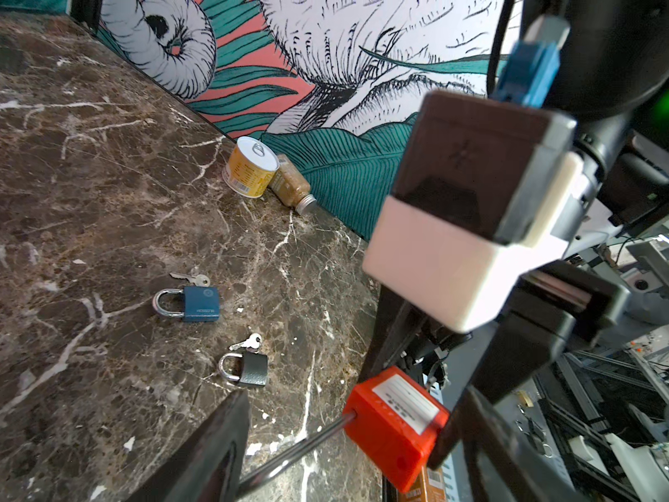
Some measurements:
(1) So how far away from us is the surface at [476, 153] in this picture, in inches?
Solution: 2 in
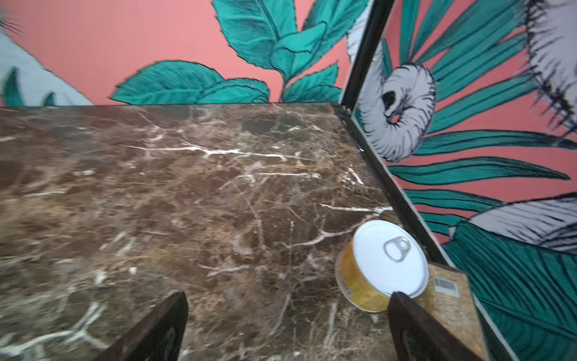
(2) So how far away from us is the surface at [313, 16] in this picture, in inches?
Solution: 16 in
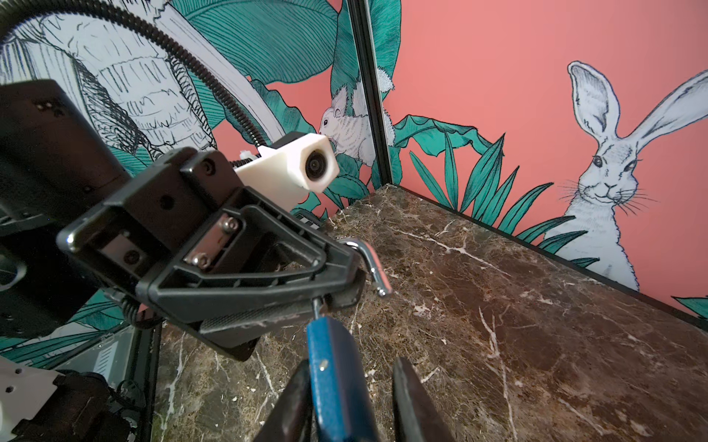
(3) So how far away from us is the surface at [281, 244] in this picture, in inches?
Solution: 5 in
